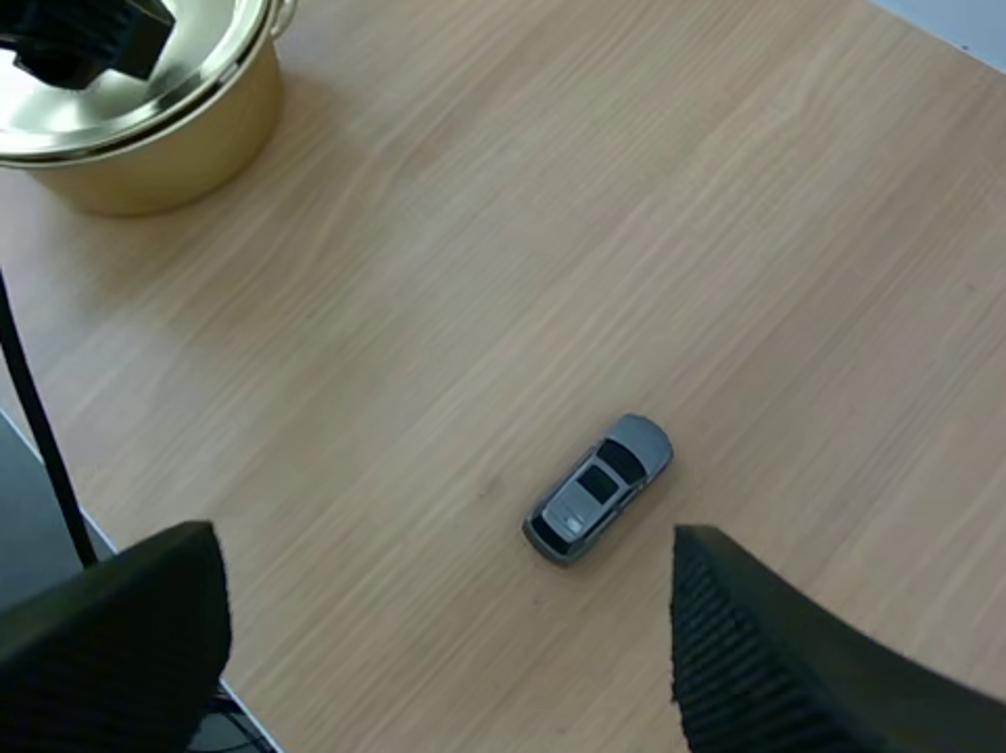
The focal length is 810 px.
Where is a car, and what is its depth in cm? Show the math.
Pixel: (568, 520)
Edge pixels: (539, 551), (658, 428)
Size in pixels = √((658 - 539)² + (551 - 428)²) = 171 px
Physical size ≈ 6.7 cm
Depth = focal length × physical size / size in pixels = 810 × 6.7 / 171 = 31.7 cm
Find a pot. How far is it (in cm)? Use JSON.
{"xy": [124, 149], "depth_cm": 32.6}
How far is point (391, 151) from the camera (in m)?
0.403
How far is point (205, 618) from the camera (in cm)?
10.8
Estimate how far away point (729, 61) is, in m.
0.419
